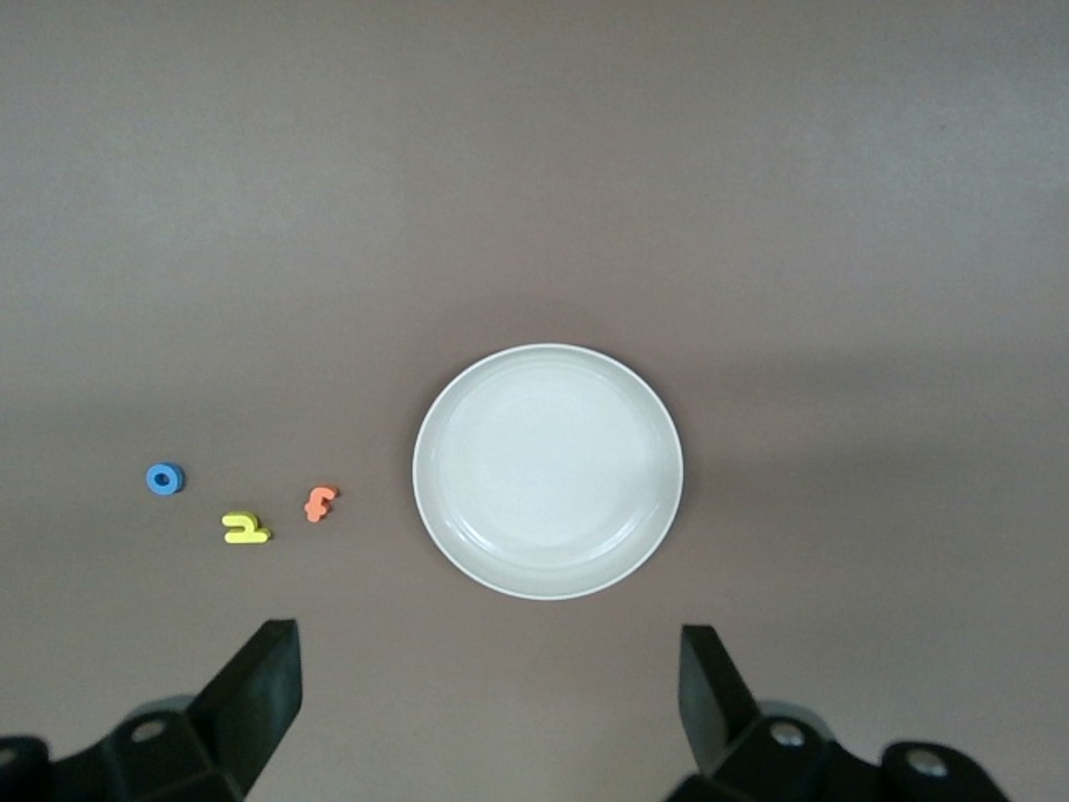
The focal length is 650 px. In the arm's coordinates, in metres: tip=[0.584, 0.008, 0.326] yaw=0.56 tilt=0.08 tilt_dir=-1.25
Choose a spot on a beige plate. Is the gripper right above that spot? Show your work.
Beige plate: pixel (548, 472)
Where the gripper would land: (527, 399)
Error right in the picture ~ 0.015 m
Error up in the picture ~ -0.058 m
Picture right, in the arm's axes = (cos(yaw), sin(yaw)) = (cos(0.56), sin(0.56)) = (0.847, 0.531)
Picture up, in the arm's axes = (-sin(yaw), cos(yaw)) = (-0.531, 0.847)
Move = error right * picture right + error up * picture up = 0.015 * (0.847, 0.531) + (-0.058) * (-0.531, 0.847) = (0.044, -0.041) m
Goal = tip + move = (0.584, 0.008) + (0.044, -0.041) = (0.628, -0.033) m
Length of the move = sqrt(0.044**2 + (-0.041)**2) = 0.060 m
Lined up (within 0.02 m)? 0.060 >= 0.02, so no
